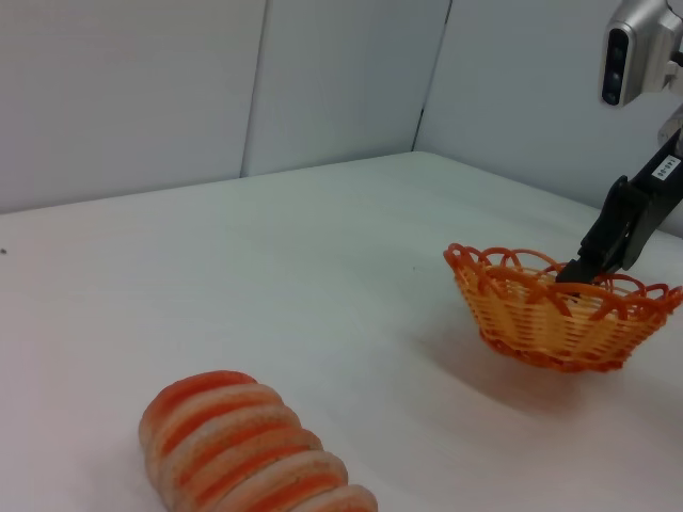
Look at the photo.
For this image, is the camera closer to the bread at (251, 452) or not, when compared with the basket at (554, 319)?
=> Yes
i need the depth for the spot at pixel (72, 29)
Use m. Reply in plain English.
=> Relative to the camera, the spot at pixel (72, 29) sits at a depth of 0.446 meters.
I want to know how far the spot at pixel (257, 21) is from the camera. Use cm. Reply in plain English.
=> The camera sees the spot at pixel (257, 21) at a depth of 58.7 centimeters.
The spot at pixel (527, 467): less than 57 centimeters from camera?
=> Yes
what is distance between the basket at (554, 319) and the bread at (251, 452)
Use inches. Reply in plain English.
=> From the basket at (554, 319) to the bread at (251, 452) it is 7.7 inches.
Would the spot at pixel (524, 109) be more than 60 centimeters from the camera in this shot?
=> Yes
